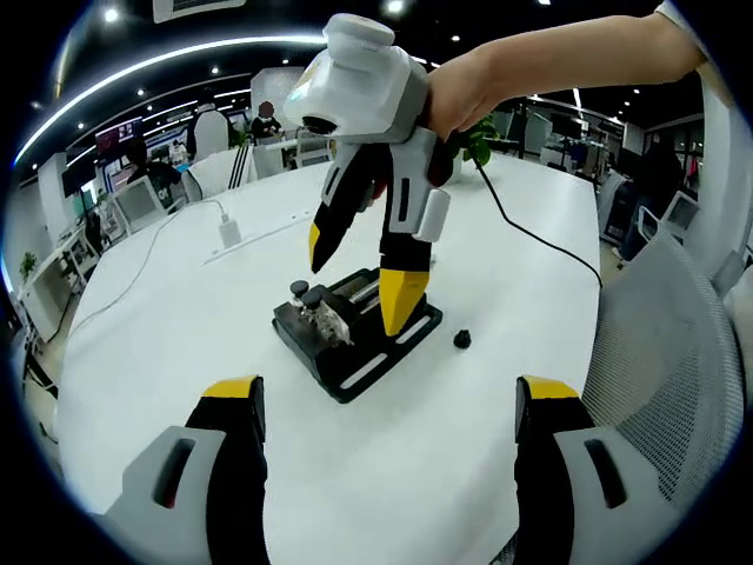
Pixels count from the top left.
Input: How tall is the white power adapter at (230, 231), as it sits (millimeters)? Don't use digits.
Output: Fifty-nine millimetres
